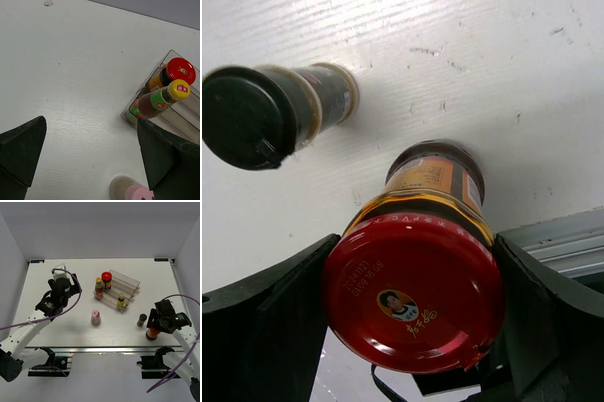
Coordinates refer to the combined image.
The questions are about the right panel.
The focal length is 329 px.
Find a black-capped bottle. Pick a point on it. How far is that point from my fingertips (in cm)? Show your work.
Where the fingertips would meet: pixel (417, 242), depth ≈ 14.9 cm
Black-capped bottle: pixel (247, 117), depth ≈ 12.6 cm
Ahead = object depth − fingertip depth = 12.6 − 14.9 = -2.3 cm
Right of the fingertips ≈ -6.5 cm
Down from the fingertips ≈ -5.1 cm
Distance = √(ahead² + right² + down²) = √((-2.3)² + (-6.5)² + (-5.1)²) = 8.6 cm
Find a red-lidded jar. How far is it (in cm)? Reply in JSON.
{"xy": [413, 289], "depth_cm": 11.1}
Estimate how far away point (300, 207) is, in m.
0.260
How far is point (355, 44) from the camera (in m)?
0.209
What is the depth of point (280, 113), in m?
0.126
